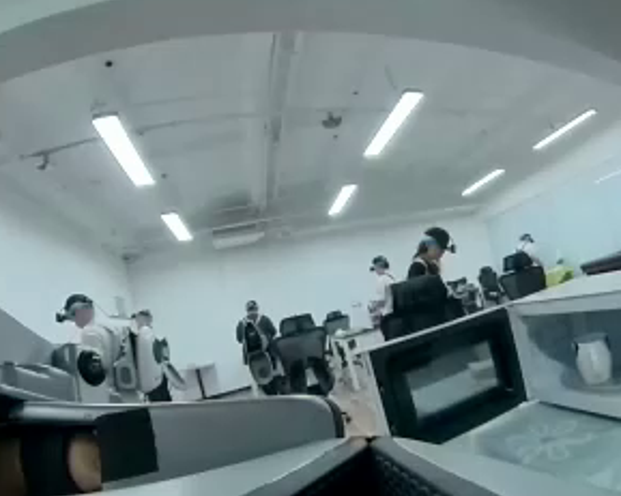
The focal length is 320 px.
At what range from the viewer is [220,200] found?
529.4 centimetres

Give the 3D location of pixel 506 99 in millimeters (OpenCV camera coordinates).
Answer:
(2536, -2078, 3684)

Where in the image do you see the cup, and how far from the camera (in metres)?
[594,359], 0.439 metres

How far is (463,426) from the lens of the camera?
56.2 centimetres

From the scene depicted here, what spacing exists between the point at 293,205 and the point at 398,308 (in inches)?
170.96

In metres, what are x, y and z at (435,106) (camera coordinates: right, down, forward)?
(1.525, -1.853, 3.791)

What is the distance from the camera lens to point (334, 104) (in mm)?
3670

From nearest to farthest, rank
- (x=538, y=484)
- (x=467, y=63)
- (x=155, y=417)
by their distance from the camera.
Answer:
(x=538, y=484) → (x=155, y=417) → (x=467, y=63)

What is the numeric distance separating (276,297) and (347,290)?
121.6 cm

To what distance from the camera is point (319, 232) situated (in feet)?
19.111

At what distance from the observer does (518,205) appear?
16.044 ft

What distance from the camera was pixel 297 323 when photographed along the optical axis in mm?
3057

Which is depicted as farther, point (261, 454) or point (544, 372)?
point (544, 372)

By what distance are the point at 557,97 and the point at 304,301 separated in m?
5.110

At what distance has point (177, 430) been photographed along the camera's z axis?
0.282 ft

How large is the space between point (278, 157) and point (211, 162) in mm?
894

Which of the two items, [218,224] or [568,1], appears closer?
[568,1]

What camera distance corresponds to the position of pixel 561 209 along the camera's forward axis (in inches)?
172.96
